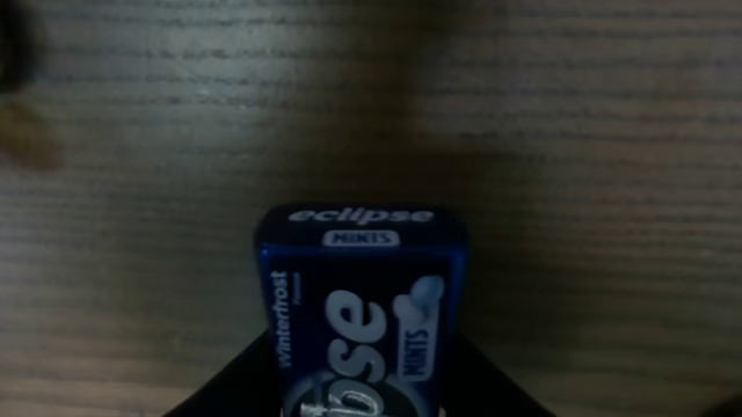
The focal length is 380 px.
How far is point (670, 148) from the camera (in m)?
0.080
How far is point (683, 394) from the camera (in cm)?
10.3
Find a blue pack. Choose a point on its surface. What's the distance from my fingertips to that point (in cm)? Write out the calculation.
Where the fingertips would meet: pixel (370, 328), depth ≈ 9.9 cm
Blue pack: pixel (362, 261), depth ≈ 6.4 cm
Ahead = object depth − fingertip depth = 6.4 − 9.9 = -3.5 cm
Right of the fingertips ≈ -0.1 cm
Down from the fingertips ≈ -2.2 cm
Straight-line distance = √(ahead² + right² + down²) = √((-3.5)² + (-0.1)² + (-2.2)²) = 4.1 cm
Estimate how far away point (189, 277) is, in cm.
9.2
